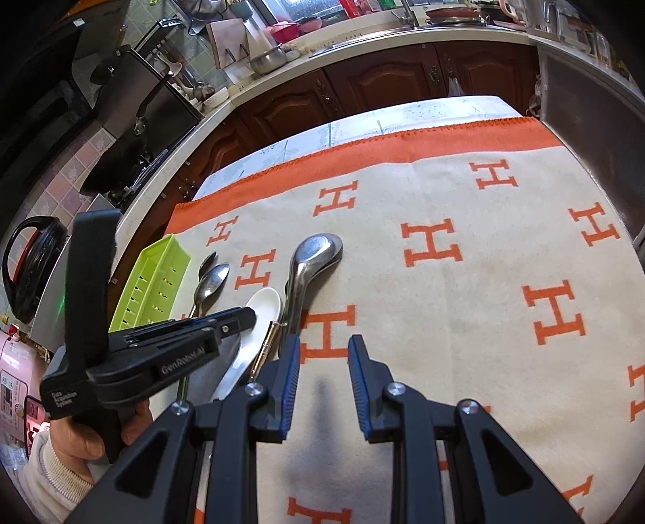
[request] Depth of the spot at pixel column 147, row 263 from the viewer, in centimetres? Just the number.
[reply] 35.5
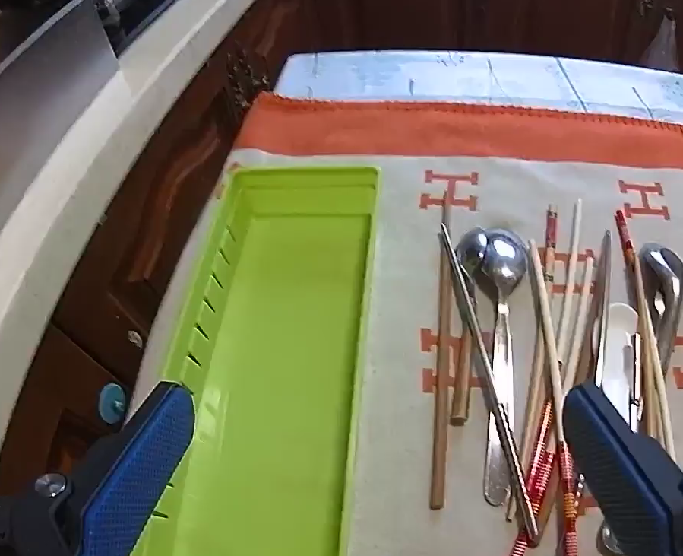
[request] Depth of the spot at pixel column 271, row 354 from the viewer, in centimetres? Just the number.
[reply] 30.8
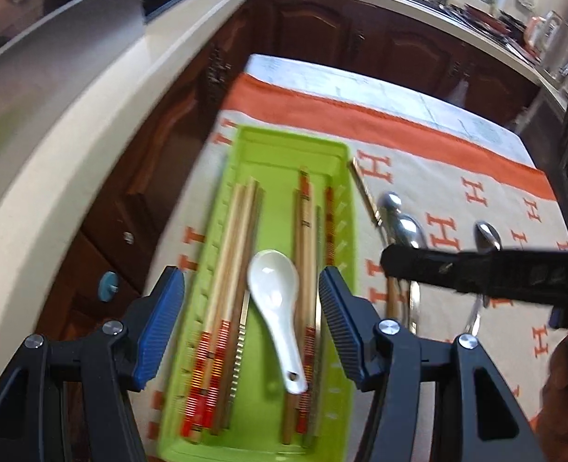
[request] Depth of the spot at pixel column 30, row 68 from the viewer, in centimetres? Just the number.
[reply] 12.3
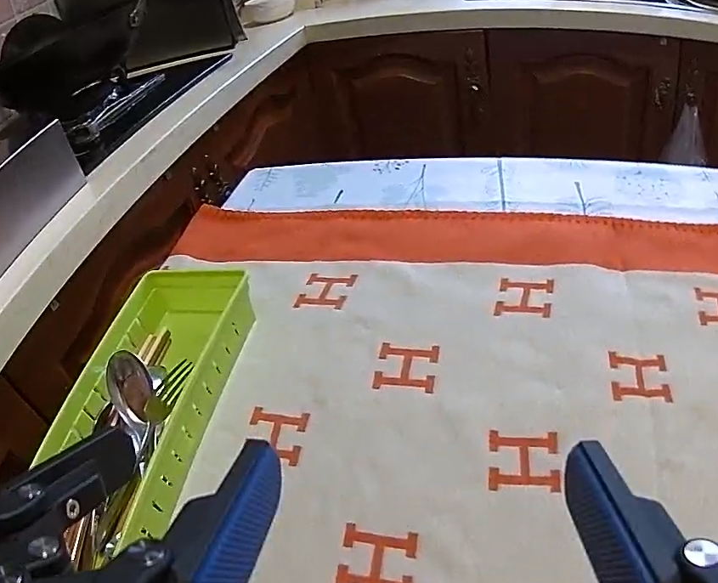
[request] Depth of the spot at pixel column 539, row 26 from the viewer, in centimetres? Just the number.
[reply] 80.0
